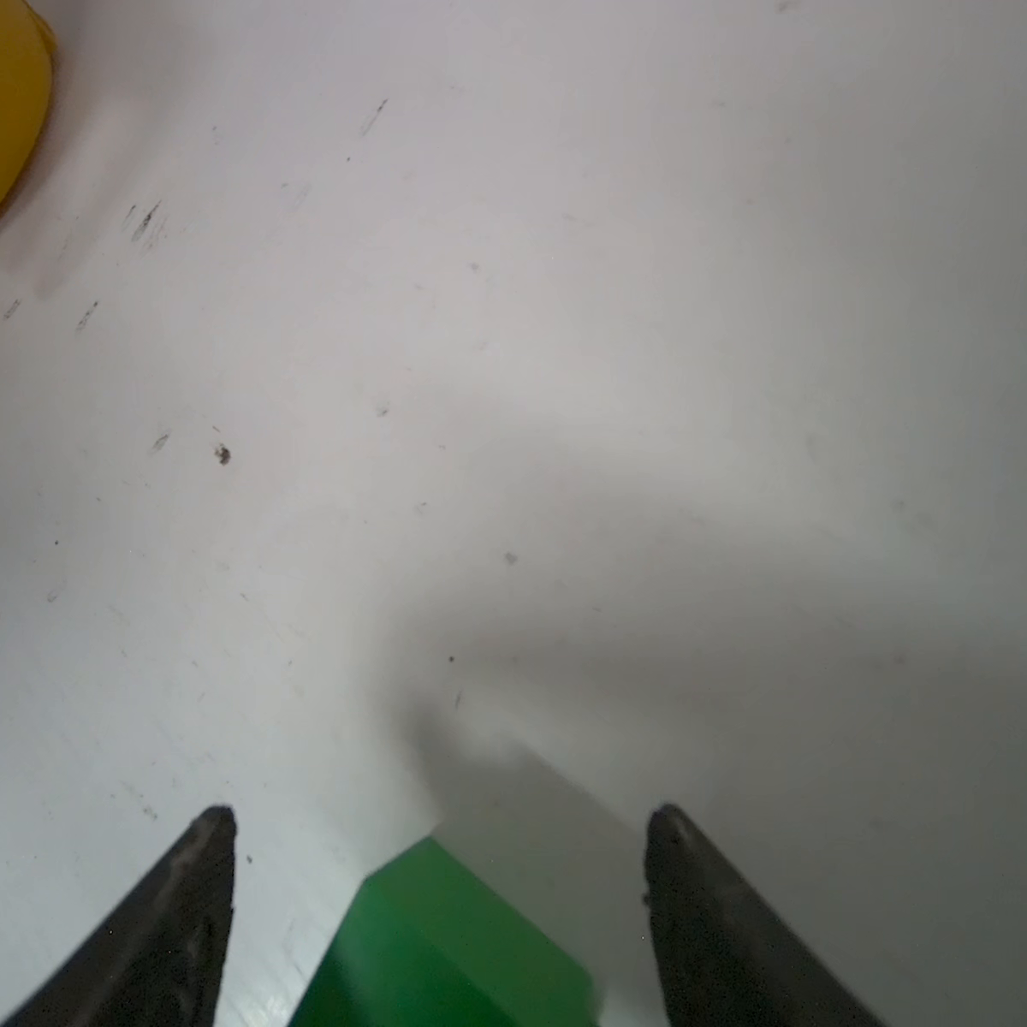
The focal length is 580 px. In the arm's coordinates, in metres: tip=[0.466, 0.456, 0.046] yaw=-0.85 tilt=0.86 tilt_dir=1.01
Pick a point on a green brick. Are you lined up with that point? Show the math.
Green brick: at (442, 943)
Going straight down, the gripper lands at: (484, 816)
Offset right in the image ≈ -0.002 m
Offset up in the image ≈ -0.016 m
Image right, in the arm's axes = (cos(yaw), sin(yaw)) = (cos(-0.85), sin(-0.85)) = (0.660, -0.751)
Image up, in the arm's axes = (-sin(yaw), cos(yaw)) = (0.751, 0.660)
Move = offset right × image right + offset up × image up = -0.002 × (0.660, -0.751) + (-0.016) × (0.751, 0.660) = (-0.013, -0.009) m
New position = tip + move = (0.466, 0.456) + (-0.013, -0.009) = (0.453, 0.447) m
Length of the move = √((-0.013)² + (-0.009)²) = 0.016 m
Lined up (within 0.02 m)? 0.016 < 0.02, so yes
